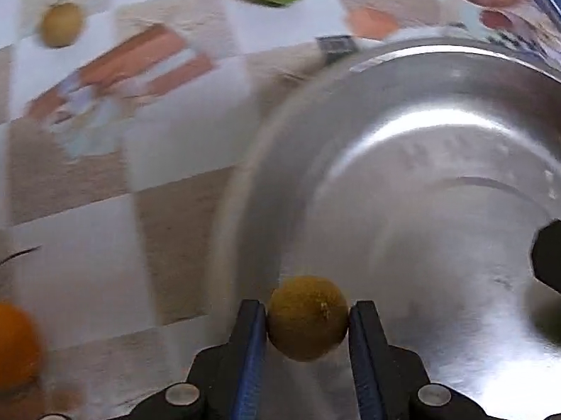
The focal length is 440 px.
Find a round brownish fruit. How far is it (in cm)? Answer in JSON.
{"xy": [308, 314], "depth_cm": 12.3}
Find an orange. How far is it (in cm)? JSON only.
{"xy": [1, 349], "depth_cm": 13.1}
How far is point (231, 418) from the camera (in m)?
0.075
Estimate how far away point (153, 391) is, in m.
0.157
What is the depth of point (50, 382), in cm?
15.3
